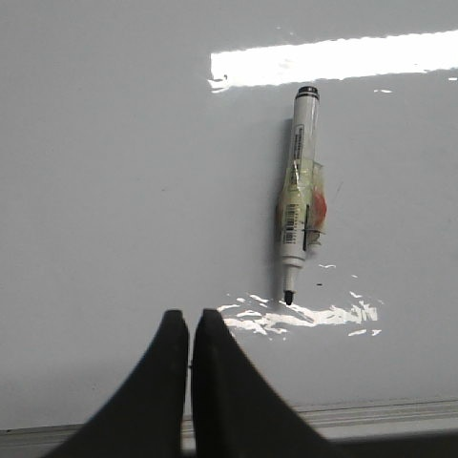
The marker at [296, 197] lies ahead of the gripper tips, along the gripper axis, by 15.9 cm.
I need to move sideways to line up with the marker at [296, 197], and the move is 6.3 cm right.
